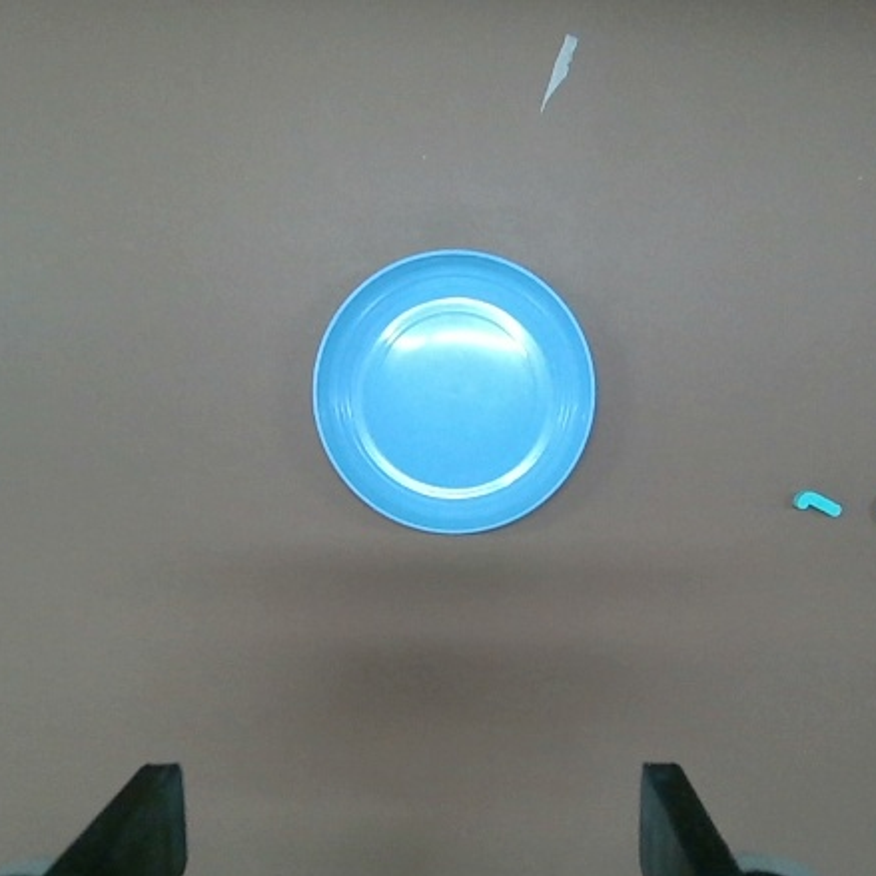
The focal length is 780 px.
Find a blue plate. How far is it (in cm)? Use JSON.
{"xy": [453, 392], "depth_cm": 56.1}
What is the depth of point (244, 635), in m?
0.59
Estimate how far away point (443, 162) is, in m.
0.54
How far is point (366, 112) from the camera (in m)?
0.54
